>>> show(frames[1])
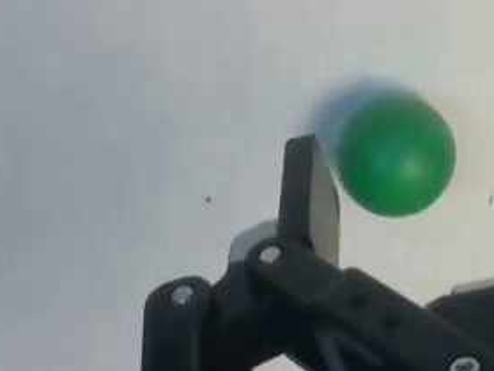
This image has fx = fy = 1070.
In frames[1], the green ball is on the right.
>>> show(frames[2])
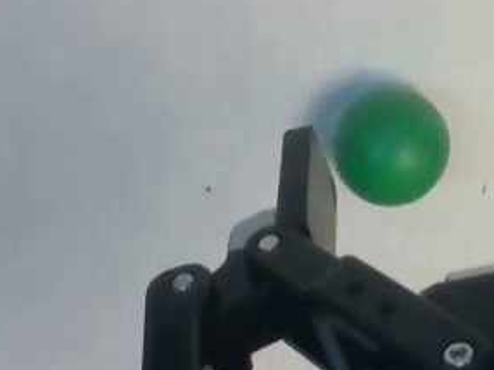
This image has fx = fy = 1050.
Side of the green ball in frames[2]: right.
